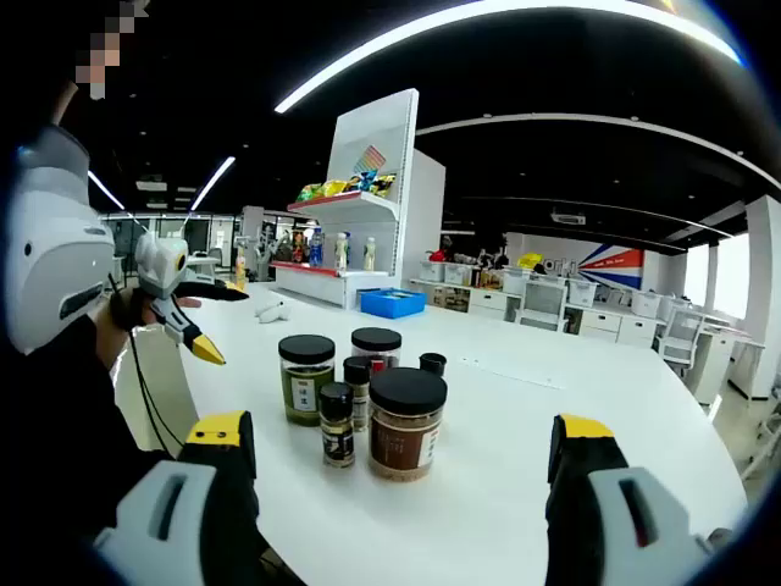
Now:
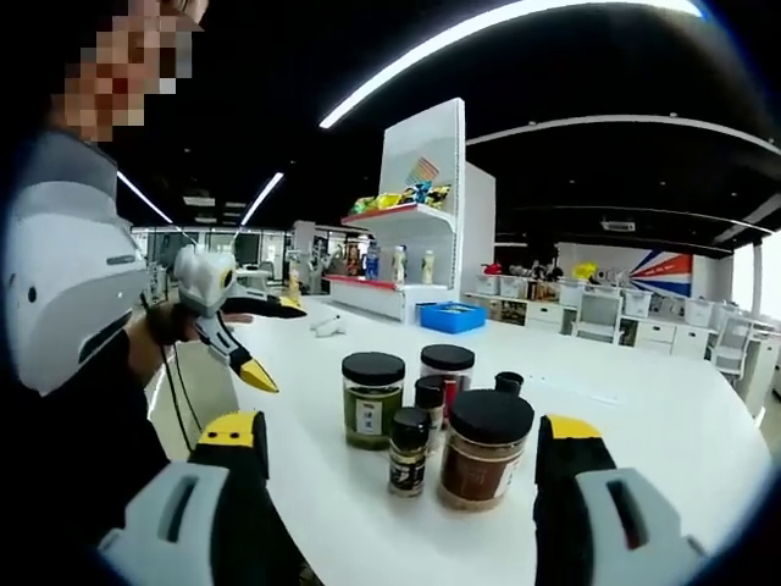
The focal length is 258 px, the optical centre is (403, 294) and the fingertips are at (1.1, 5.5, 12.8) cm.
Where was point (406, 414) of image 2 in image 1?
[331, 387]
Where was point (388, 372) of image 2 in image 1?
[320, 353]
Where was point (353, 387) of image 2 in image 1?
[289, 367]
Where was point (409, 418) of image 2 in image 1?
[334, 391]
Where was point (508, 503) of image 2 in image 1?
[434, 473]
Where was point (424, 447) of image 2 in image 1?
[349, 418]
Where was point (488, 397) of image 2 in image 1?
[406, 373]
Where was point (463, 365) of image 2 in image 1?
[390, 346]
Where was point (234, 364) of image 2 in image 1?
[187, 339]
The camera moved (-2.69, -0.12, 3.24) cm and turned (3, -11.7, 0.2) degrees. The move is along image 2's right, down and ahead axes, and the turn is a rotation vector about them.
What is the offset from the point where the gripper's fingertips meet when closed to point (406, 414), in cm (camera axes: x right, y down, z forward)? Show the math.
Match in image 1: (331, 387)
Lens distortion: too large to triangulate
Estimated depth ≈ 22.9 cm
Right of the camera ≈ 0.3 cm
Down from the camera ≈ 11.5 cm
From the fingertips = (right, down, depth) - fingertips = (0.3, 11.5, 22.9) - (1.1, 5.5, 12.8) = (-0.8, 6.0, 10.1) cm
Between the fingers? no
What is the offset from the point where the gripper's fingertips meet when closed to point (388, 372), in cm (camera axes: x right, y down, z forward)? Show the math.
Match in image 1: (320, 353)
Lens distortion: too large to triangulate
Estimated depth ≈ 30.3 cm
Right of the camera ≈ -1.8 cm
Down from the camera ≈ 9.6 cm
From the fingertips = (right, down, depth) - fingertips = (-1.8, 9.6, 30.3) - (1.1, 5.5, 12.8) = (-2.9, 4.1, 17.5) cm
Between the fingers? no
